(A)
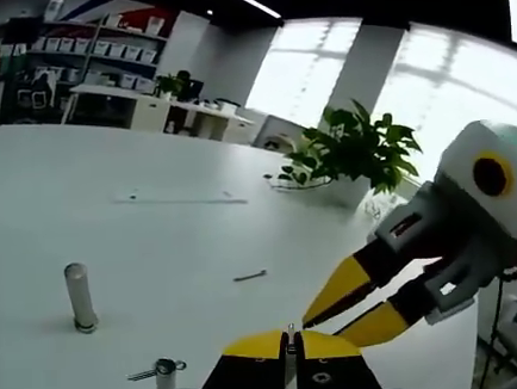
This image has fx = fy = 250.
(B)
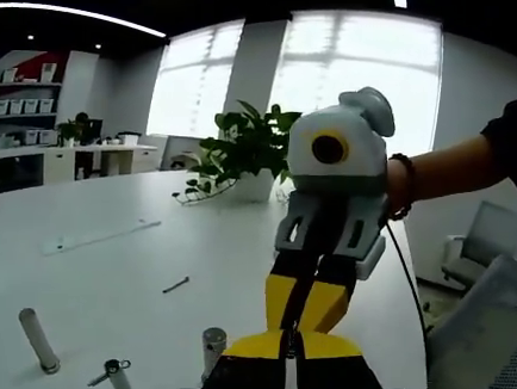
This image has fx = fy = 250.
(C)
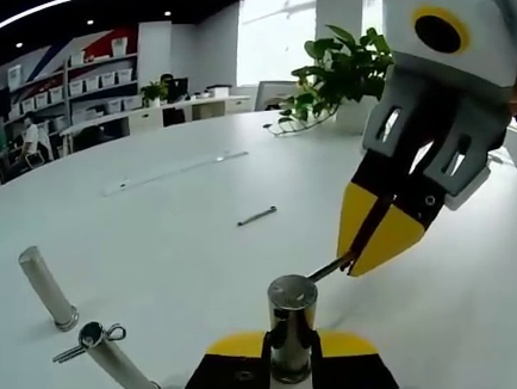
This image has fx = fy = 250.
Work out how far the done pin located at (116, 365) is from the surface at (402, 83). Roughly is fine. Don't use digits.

Twenty-one centimetres.

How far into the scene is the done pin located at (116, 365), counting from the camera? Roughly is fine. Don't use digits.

Eight centimetres.

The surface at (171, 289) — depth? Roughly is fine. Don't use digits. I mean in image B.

Thirty-two centimetres.

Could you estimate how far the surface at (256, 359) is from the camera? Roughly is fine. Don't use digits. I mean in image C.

Eight centimetres.

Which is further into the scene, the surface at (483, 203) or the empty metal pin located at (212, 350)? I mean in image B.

The surface at (483, 203).

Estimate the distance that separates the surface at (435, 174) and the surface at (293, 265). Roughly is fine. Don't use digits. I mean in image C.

Thirteen centimetres.

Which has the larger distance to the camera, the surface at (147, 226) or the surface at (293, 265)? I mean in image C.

The surface at (147, 226).

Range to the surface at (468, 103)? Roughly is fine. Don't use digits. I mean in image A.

One hundred seventy centimetres.

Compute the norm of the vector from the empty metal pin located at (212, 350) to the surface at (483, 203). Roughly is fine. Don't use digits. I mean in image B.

Two hundred twenty-six centimetres.

